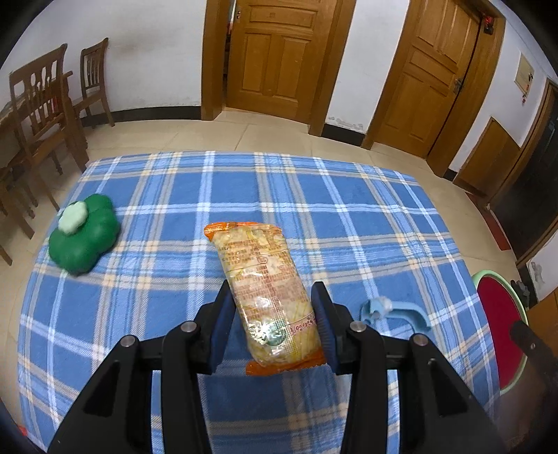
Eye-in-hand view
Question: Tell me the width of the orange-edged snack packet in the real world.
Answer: The span of the orange-edged snack packet from edge to edge is 3.8 centimeters.

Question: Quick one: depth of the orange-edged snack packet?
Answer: The orange-edged snack packet has a depth from the camera of 10.8 centimeters.

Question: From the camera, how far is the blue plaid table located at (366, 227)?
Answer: In camera coordinates, the blue plaid table has a depth of 22.8 centimeters.

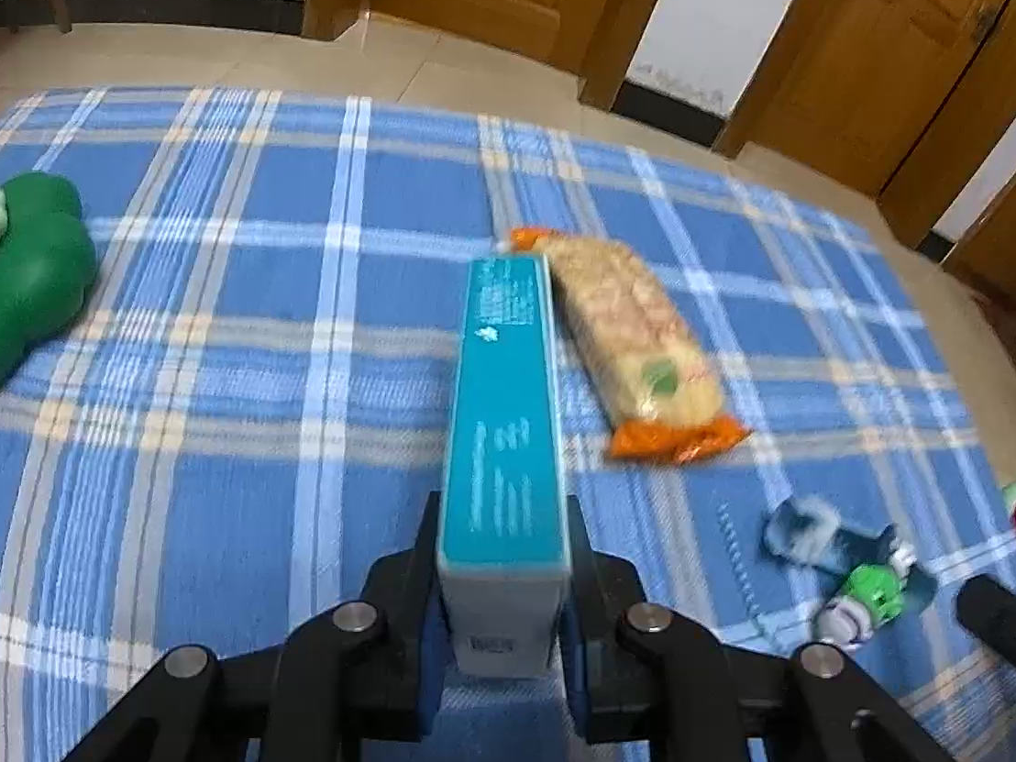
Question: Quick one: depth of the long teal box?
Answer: The long teal box has a depth from the camera of 10.6 centimeters.

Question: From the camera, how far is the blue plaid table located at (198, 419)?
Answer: In camera coordinates, the blue plaid table has a depth of 14.3 centimeters.

